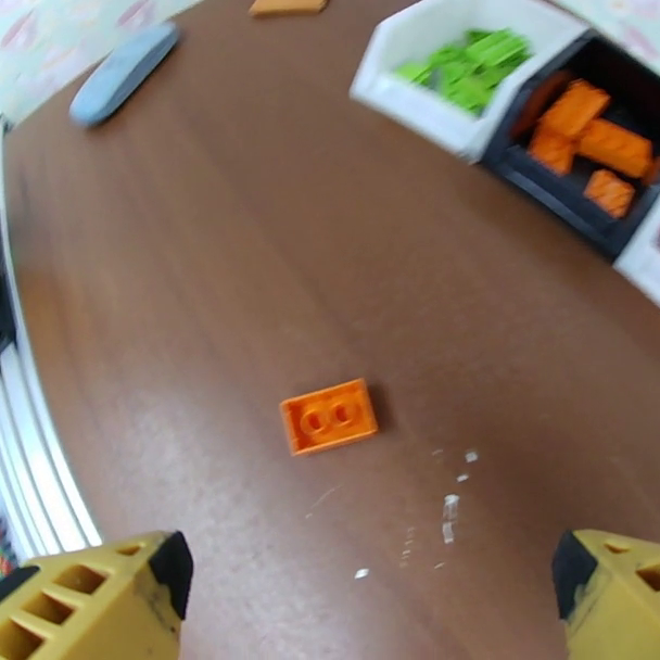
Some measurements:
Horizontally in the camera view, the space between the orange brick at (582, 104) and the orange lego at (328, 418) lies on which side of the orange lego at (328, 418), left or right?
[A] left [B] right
[B]
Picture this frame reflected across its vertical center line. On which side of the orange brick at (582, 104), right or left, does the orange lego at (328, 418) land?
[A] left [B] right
[B]
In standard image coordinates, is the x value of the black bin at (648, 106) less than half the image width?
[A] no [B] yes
[A]
